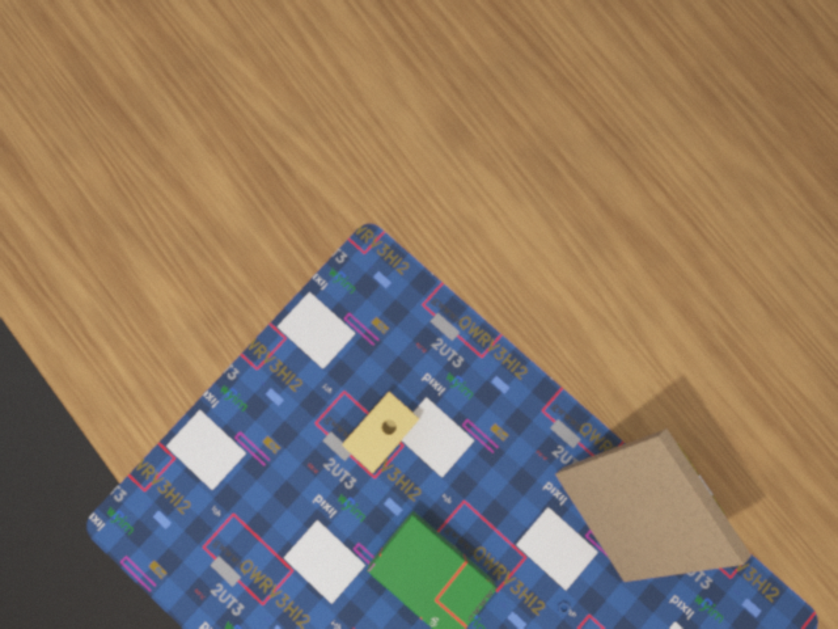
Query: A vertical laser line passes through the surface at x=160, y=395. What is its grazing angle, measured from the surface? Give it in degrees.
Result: 90 deg
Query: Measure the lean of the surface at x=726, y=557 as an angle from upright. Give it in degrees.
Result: 31 deg
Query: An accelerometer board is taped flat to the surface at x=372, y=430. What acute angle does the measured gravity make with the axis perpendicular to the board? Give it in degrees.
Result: 0 deg
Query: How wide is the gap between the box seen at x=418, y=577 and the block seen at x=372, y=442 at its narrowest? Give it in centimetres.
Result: 5.0 centimeters
